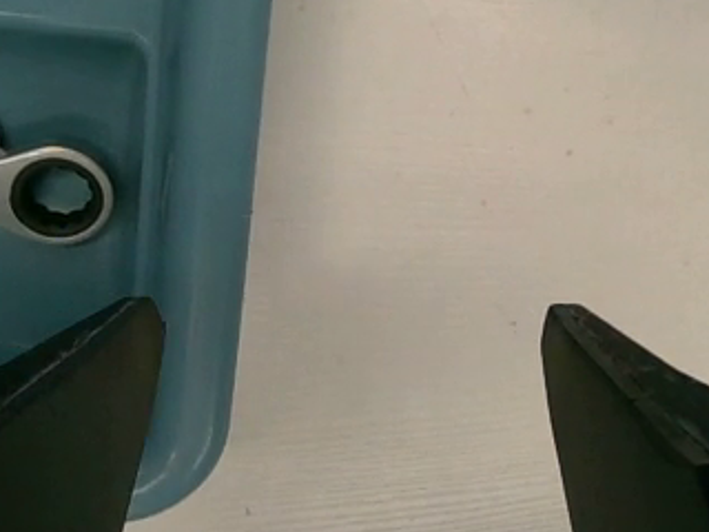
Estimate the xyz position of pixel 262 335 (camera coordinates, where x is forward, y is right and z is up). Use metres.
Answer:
(0.330, -0.034, -0.026)

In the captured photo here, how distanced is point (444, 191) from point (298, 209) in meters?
0.056

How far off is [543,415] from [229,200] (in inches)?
8.17

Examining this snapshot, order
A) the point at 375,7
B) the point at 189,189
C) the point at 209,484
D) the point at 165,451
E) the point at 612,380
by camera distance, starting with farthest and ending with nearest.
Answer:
the point at 209,484
the point at 375,7
the point at 165,451
the point at 189,189
the point at 612,380

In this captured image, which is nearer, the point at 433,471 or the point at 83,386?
the point at 83,386

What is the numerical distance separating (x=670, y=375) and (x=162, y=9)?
0.172m

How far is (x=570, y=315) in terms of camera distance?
0.138m

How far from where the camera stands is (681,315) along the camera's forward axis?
37.0 cm

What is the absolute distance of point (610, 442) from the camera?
10.9 cm

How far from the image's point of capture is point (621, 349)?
0.117m

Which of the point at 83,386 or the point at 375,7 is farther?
the point at 375,7

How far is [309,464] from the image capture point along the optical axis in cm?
35.3

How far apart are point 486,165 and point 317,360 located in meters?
0.099

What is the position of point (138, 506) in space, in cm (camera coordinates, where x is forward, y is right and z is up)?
(23.9, -5.8, -6.5)

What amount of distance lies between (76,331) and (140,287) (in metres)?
0.133

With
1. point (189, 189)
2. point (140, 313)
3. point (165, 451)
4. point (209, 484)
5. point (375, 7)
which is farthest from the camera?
point (209, 484)

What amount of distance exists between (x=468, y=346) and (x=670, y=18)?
0.493 ft

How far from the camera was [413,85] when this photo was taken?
1.017ft

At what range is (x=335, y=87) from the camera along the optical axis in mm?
304

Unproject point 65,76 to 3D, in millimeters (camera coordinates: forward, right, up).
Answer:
(273, -91, 60)

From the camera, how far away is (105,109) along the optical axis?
0.280 metres

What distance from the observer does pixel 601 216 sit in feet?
1.132

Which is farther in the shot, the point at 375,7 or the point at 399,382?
the point at 399,382
